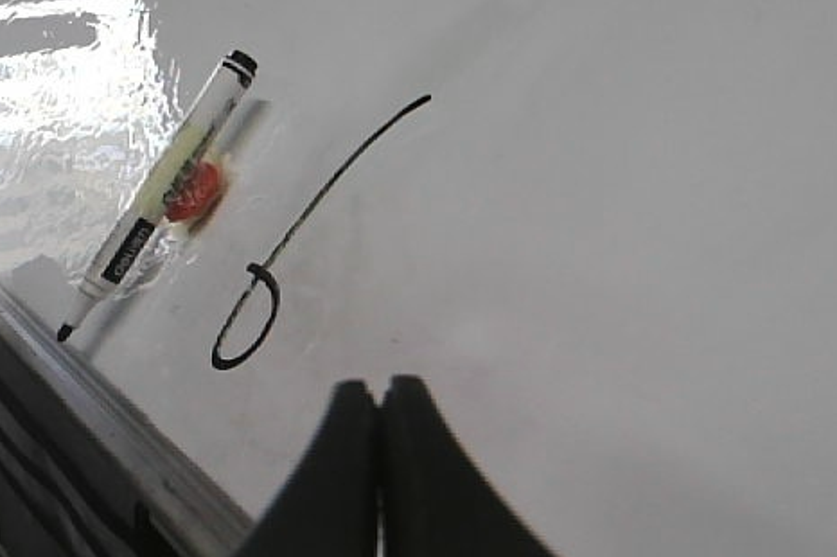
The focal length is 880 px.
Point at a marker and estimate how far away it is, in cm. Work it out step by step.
Pixel: (232, 78)
Edge pixels: (64, 339), (245, 56)
Span in pixels = √((245 − 64)² + (339 − 56)²) = 336 px
Physical span ≈ 13.9 cm
Depth = focal length × physical span ÷ span in pixels = 880 × 13.9 ÷ 336 = 36.4 cm
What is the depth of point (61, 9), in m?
0.59
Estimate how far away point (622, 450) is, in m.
0.22
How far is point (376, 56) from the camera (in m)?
0.36
